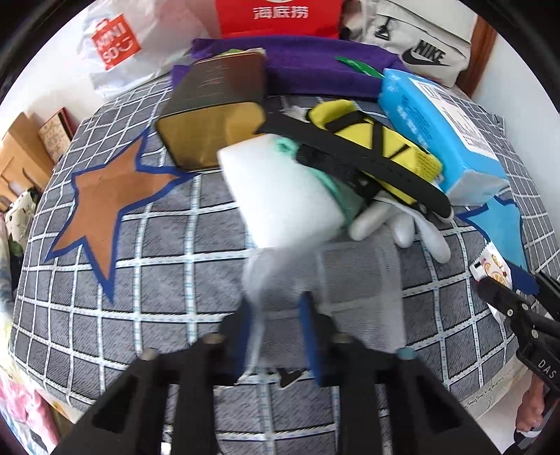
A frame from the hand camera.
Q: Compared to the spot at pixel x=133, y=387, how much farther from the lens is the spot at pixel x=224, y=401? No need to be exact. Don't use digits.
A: fifty-three millimetres
